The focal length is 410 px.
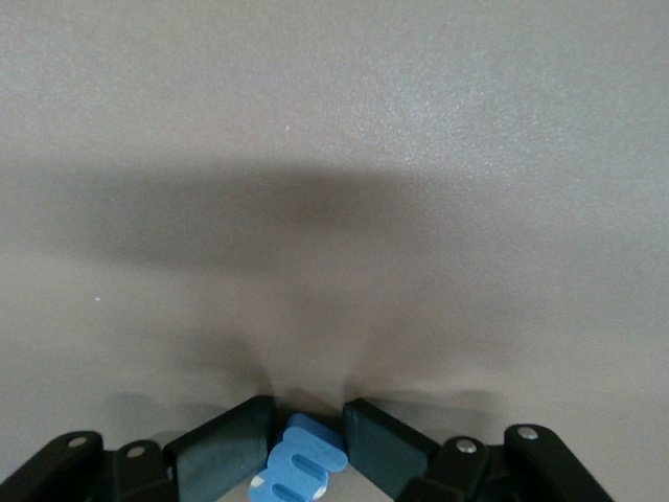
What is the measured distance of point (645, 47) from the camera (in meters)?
0.113

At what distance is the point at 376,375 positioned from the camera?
0.439ft

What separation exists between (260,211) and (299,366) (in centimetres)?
5.2

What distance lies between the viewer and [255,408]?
0.130 metres

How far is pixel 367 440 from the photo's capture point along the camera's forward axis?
0.371 ft

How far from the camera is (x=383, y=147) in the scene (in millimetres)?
120

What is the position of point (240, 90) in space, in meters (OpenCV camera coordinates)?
(-0.028, -0.048, 0.119)

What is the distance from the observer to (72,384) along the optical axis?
0.138 metres

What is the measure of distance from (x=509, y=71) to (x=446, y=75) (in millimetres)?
18

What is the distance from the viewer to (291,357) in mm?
134

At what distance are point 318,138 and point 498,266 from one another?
68 mm

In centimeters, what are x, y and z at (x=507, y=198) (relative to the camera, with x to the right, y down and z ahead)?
(5.2, -1.6, 12.2)

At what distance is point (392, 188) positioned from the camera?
0.402 feet

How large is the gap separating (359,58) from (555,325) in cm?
10.3

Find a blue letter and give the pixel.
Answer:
(300, 464)
